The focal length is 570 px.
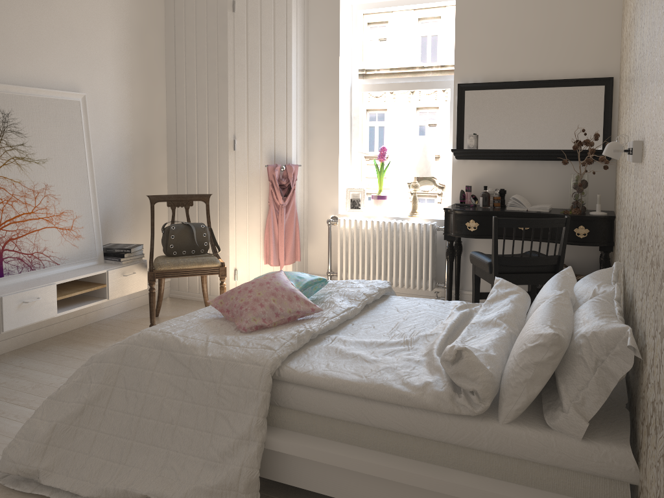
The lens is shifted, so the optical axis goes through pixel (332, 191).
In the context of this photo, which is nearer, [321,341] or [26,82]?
[321,341]

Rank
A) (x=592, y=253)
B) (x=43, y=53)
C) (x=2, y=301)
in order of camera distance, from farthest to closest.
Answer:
1. (x=592, y=253)
2. (x=43, y=53)
3. (x=2, y=301)

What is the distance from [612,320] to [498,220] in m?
1.61

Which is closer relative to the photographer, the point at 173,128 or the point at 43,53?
the point at 43,53

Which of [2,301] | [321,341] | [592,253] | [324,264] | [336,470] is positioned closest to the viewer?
[336,470]

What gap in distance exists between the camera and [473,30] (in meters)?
4.26

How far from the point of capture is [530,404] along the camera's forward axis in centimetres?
180

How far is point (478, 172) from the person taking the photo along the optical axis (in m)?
4.31

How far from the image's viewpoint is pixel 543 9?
13.3 ft

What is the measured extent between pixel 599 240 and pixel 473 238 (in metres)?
0.96

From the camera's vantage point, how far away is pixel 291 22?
15.0 feet

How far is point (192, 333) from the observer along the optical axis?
2.25m

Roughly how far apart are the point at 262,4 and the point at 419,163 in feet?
5.72

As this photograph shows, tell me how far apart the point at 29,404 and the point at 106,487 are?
41.9 inches

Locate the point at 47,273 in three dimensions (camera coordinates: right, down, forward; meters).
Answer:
(-1.75, 0.51, 3.53)

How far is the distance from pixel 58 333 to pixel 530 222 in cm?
309

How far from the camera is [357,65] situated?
496 cm

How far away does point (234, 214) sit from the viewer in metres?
4.51

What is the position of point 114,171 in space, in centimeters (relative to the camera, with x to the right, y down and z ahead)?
(-160, -15, 420)

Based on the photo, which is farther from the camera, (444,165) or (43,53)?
(444,165)

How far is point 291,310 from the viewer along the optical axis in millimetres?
2369

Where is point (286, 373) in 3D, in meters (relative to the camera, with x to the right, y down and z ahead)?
(-0.16, 0.63, 1.96)

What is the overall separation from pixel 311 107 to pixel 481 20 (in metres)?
1.53
